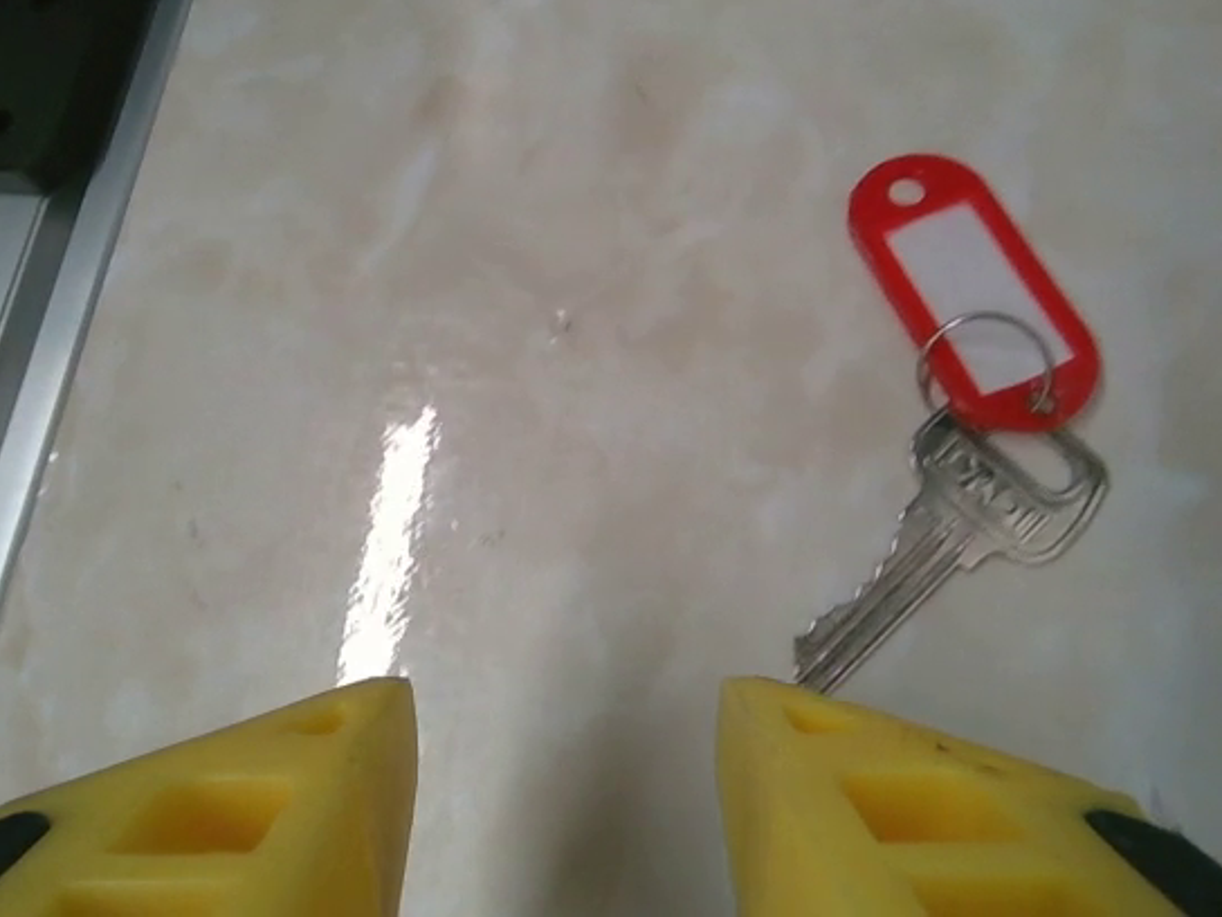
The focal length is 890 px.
**For grasp planning: is the width of the red-tagged key at column 933, row 232 more than 0.01 m?
Options: No | Yes**
Yes

**On the screen, to get to the red-tagged key at column 933, row 232, which vertical direction does the silver key at column 982, row 506 need to take?
Options: down | up**
up

**Would the red-tagged key at column 933, row 232 have to shift to the right or to the left to be centred horizontally in the shot?
Options: right | left**
left

**Tell me: right or left, which way does the silver key at column 982, row 506 have to move to be centred across the width of the photo?
Options: right | left**
left

